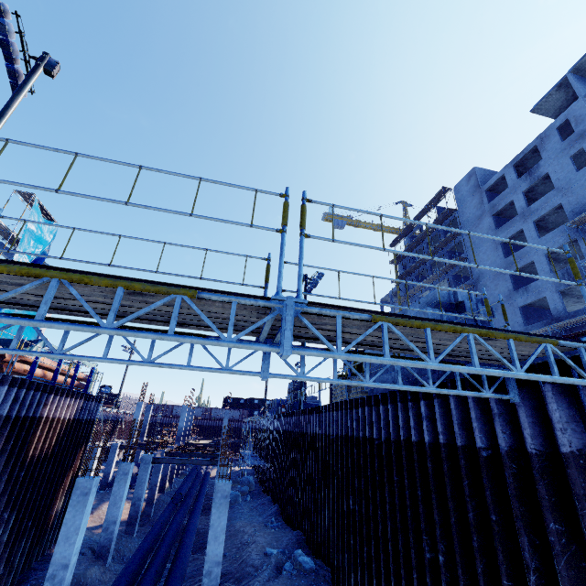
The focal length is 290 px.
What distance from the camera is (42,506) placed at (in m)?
13.1

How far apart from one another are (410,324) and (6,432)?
13904mm

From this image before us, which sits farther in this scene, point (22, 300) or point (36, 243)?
point (36, 243)

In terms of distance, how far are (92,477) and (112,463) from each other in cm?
2033

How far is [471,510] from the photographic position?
5.20 meters

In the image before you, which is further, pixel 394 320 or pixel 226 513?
pixel 226 513

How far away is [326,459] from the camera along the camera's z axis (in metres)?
12.7

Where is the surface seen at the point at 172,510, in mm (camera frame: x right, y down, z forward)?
(-7596, 13719, 18484)

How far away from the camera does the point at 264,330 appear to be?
11.8ft

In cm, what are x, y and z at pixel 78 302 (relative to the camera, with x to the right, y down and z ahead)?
(-240, 11, 327)

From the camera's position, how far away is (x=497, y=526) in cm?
469

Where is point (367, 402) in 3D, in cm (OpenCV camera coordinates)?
(245, 359, 960)

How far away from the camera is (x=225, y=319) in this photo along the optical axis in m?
3.50

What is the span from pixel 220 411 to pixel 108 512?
52.7 meters

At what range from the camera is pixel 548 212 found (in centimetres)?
2978

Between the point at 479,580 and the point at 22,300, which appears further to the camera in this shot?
the point at 479,580

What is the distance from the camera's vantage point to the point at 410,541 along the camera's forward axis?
260 inches

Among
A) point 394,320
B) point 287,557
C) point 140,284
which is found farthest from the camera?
point 287,557

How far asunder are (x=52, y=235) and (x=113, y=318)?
33543mm

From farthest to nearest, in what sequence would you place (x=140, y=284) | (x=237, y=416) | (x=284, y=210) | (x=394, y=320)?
(x=237, y=416) → (x=284, y=210) → (x=394, y=320) → (x=140, y=284)

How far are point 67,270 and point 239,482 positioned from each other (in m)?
32.5

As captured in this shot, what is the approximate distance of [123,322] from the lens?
244cm

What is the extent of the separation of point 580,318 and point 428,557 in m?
26.8
